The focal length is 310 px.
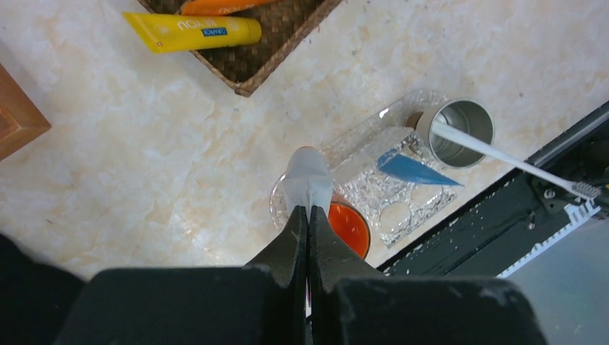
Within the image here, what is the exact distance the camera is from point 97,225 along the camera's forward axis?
39.5 centimetres

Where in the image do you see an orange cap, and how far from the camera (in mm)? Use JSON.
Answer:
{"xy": [347, 228], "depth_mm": 356}

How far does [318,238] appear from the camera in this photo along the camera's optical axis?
0.324ft

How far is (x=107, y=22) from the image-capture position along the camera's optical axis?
359mm

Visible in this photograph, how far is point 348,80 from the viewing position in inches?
15.81

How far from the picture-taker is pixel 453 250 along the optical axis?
45.6cm

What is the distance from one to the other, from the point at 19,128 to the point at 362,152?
0.381 meters

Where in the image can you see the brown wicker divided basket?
[284, 43]

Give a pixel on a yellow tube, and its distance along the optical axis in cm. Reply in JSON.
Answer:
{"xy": [190, 32], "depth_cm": 28.4}

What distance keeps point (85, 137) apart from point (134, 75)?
3.85 inches

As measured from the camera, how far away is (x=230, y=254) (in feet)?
1.382

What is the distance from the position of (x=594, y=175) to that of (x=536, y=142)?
0.274 feet

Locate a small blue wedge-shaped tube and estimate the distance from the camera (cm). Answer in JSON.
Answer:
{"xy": [413, 169], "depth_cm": 31.6}

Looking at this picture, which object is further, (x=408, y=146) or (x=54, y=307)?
(x=54, y=307)

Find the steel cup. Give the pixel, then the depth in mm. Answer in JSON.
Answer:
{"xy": [475, 121], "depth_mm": 364}

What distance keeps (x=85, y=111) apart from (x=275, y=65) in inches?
9.37

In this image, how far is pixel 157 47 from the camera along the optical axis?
0.259 metres

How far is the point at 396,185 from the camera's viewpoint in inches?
13.53

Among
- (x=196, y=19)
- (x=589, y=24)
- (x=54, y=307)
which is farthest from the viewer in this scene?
(x=589, y=24)

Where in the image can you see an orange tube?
(222, 6)

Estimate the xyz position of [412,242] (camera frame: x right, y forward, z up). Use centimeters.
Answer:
(15.0, 45.1, -10.2)

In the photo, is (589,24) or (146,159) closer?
(146,159)

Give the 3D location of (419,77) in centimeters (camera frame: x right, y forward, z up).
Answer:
(14.7, 41.1, 12.7)
